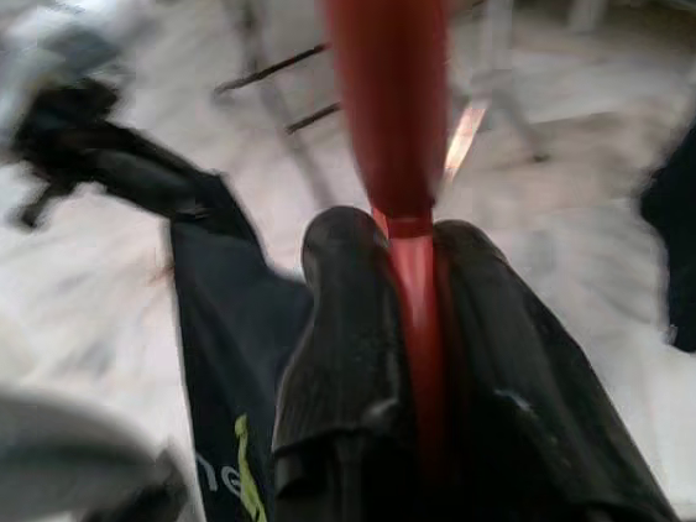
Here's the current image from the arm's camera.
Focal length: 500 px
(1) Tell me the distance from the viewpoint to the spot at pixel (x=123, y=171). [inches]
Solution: 10.5 inches
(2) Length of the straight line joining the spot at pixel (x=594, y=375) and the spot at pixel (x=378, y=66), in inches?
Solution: 2.1 inches
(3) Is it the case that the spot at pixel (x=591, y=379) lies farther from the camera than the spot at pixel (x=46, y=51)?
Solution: no
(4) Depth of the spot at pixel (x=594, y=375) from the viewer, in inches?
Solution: 2.9 inches
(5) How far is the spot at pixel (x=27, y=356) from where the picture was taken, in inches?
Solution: 38.8 inches
